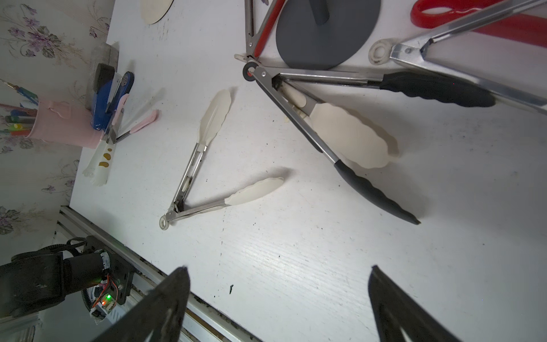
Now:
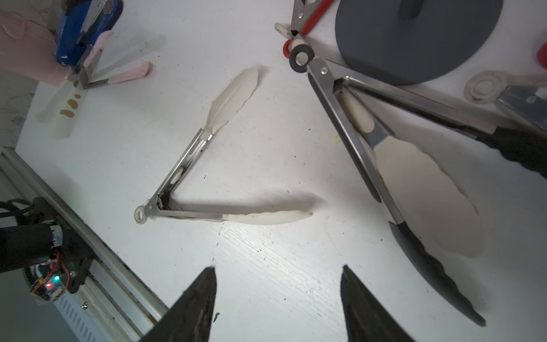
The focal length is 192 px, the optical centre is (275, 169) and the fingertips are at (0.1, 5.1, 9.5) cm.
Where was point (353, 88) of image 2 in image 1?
[289, 80]
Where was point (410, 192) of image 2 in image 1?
[336, 137]
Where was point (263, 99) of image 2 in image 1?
[238, 110]
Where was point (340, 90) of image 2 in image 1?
[278, 84]
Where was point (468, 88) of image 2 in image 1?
[370, 56]
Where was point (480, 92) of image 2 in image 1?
[378, 56]
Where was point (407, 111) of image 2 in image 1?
[332, 84]
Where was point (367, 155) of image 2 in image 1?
[305, 121]
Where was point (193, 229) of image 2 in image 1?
[203, 223]
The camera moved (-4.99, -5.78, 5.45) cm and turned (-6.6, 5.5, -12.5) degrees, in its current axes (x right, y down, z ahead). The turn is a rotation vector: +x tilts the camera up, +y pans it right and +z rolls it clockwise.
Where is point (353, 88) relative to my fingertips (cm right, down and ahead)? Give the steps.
In image 1: (289, 80)
Lens distortion: small
Corrected for the turn = (289, 80) rotated by (6.6, -5.5, 12.5) degrees = (293, 56)
Disparity in x = 293 - 353 = -60 px
Pixels from centre = 293 - 275 = 18 px
Depth = (focal length × move right - pixels from centre × move ahead) / disparity = (192 × (-4.99) - 18 × 5.45) / (-60) = (-958.08 - 98.1) / (-60) = -1056.18 / (-60) = 17.6 cm
Right of the camera ≈ 7.2 cm
Down from the camera ≈ -7.0 cm
From the fingertips = (right, down, depth) - fingertips = (7.2, -7.0, 17.6) - (0.1, 5.1, 9.5) = (7.1, -12.1, 8.1) cm
Between the fingers? no
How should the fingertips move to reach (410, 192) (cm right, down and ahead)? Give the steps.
In image 1: (336, 137)
Lens distortion: small
Corrected for the turn = (336, 137) rotated by (6.6, -5.5, 12.5) degrees = (325, 127)
Disparity in x = 325 - 410 = -85 px
Pixels from centre = 325 - 275 = 50 px
Depth = (focal length × move right - pixels from centre × move ahead) / disparity = (192 × (-4.99) - 50 × 5.45) / (-85) = (-958.08 - 272.5) / (-85) = -1230.58 / (-85) = 14.5 cm
Right of the camera = (x - centre x) × depth / focal length = (410 - 275) × 14.5 / 192 = 10.2 cm
Down from the camera = (y - centre y) × depth / focal length = (192 - 169) × 14.5 / 192 = 1.7 cm
From the fingertips = (right, down, depth) - fingertips = (10.2, 1.7, 14.5) - (0.1, 5.1, 9.5) = (10.1, -3.4, 5.0) cm
Between the fingers? no
